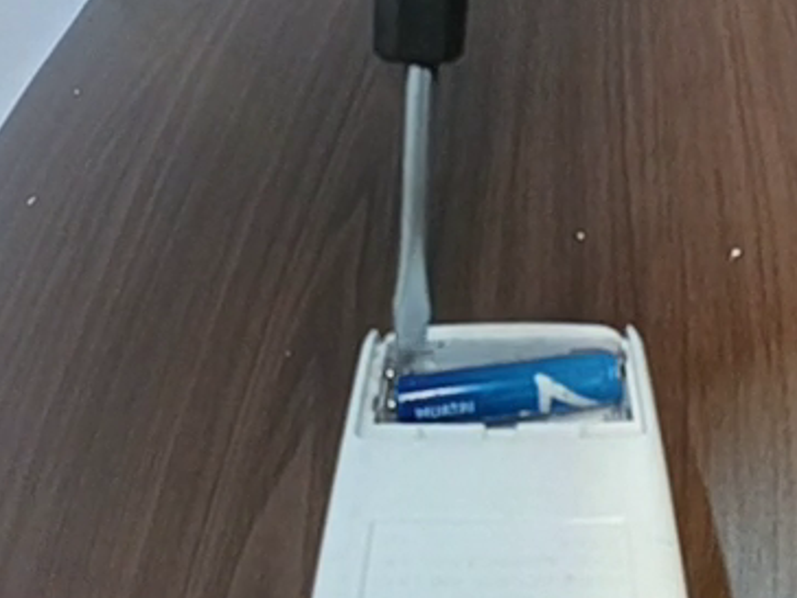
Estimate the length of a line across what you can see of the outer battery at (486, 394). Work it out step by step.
Physical size ~ 4.2 cm
Opposite edges: (395, 407), (622, 376)
Apparent size = sqrt((622 - 395)**2 + (407 - 376)**2) = 229 px
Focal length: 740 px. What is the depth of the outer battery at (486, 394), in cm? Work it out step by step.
Distance = focal length * physical size / apparent size = 740 * 4.2 / 229 = 13.6 cm
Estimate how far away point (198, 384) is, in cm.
22.8
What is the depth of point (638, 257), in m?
0.18
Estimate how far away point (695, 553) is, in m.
0.14
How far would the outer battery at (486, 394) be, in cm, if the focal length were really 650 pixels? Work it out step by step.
Distance = focal length * physical size / apparent size = 650 * 4.2 / 229 = 11.9 cm
